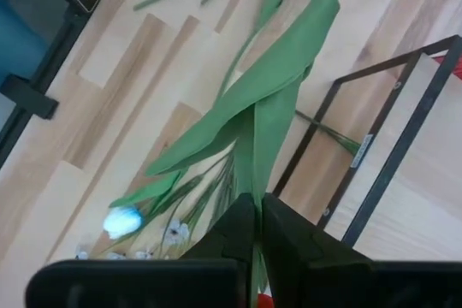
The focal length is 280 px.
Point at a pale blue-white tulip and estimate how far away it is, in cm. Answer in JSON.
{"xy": [121, 222], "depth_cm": 33.0}
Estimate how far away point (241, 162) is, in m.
0.11
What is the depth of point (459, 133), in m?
0.25
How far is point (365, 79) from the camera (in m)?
0.39
